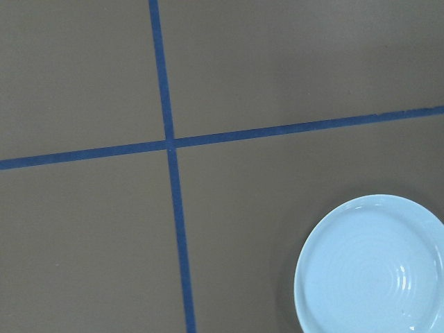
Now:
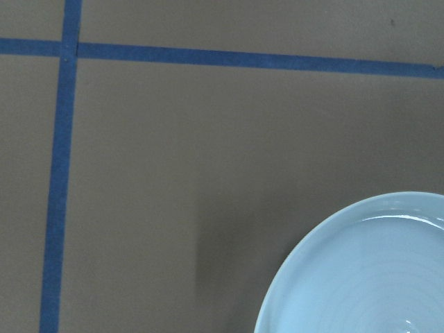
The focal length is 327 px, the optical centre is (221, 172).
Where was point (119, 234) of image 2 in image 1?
[215, 241]
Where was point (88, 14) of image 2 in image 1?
[177, 122]
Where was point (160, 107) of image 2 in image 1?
[225, 168]
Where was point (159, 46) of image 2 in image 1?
[219, 133]
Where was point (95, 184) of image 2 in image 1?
[198, 216]
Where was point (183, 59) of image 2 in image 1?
[233, 138]
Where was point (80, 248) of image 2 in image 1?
[197, 252]
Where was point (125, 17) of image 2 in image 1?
[198, 120]
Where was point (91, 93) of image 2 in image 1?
[187, 166]
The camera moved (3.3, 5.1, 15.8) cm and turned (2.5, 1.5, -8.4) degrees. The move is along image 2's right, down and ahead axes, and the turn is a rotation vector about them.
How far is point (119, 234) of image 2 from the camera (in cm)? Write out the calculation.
In image 1: (215, 241)
Lens distortion: small
Corrected for the turn = (215, 241) rotated by (-2.5, -1.5, 8.4) degrees = (195, 254)
Shift in x = 195 − 119 = 76 px
Pixels from centre = 195 − 221 = -26 px
Depth = (focal length × move right − pixels from centre × move ahead) ÷ shift = (327 × 3.3 − (-26) × 15.8) ÷ 76 = (1079.1 − (-410.8)) ÷ 76 = 1489.9 ÷ 76 = 19.6 cm
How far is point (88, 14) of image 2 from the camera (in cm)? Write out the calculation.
In image 1: (177, 122)
Lens distortion: small
Corrected for the turn = (177, 122) rotated by (-2.5, -1.5, 8.4) degrees = (175, 130)
Shift in y = 130 − 14 = 116 px
Pixels from centre = 130 − 172 = -42 px
Depth = (focal length × move down − pixels from centre × move ahead) ÷ shift = (327 × 5.1 − (-42) × 15.8) ÷ 116 = (1667.7 − (-663.6)) ÷ 116 = 2331.3 ÷ 116 = 20.1 cm
